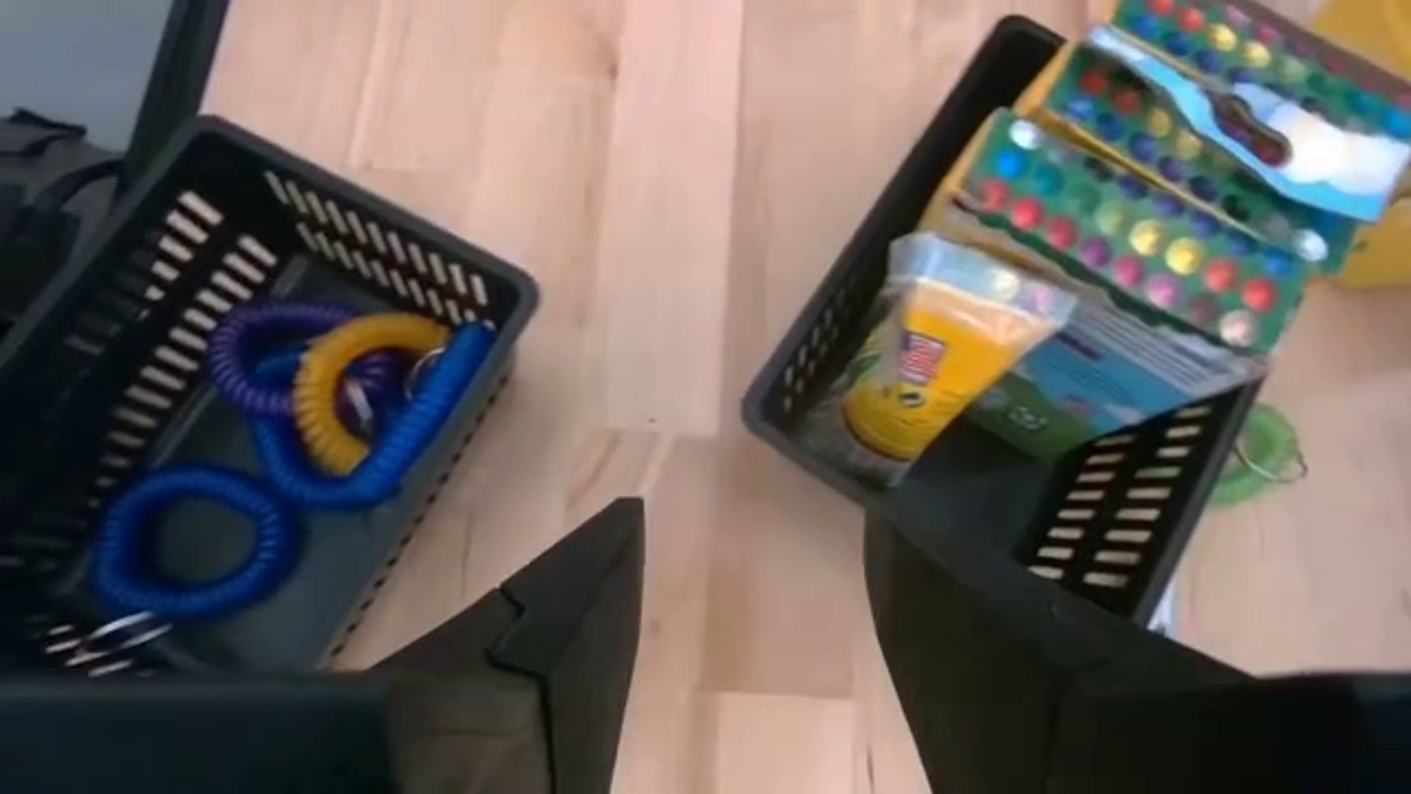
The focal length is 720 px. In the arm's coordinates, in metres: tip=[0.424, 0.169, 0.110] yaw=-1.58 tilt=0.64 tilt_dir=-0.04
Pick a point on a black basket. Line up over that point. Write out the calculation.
Black basket: pixel (237, 228)
Where the gripper would land: (725, 567)
Gap right in the image ≈ -0.152 m
Gap up in the image ≈ 0.100 m
Image right, in the arm's axes = (cos(yaw), sin(yaw)) = (cos(-1.58), sin(-1.58)) = (-0.009, -1.000)
Image up, in the arm's axes = (-sin(yaw), cos(yaw)) = (1.000, -0.009)
Move = gap right * image right + gap up * image up = -0.152 * (-0.009, -1.000) + 0.100 * (1.000, -0.009) = (0.101, 0.151) m
Goal = tip + move = (0.424, 0.169) + (0.101, 0.151) = (0.525, 0.320) m
Distance to move = sqrt(0.101^2 + 0.151^2) = 0.182 m
Lined up before moving (within 0.02 m)? 0.182 >= 0.02, so no
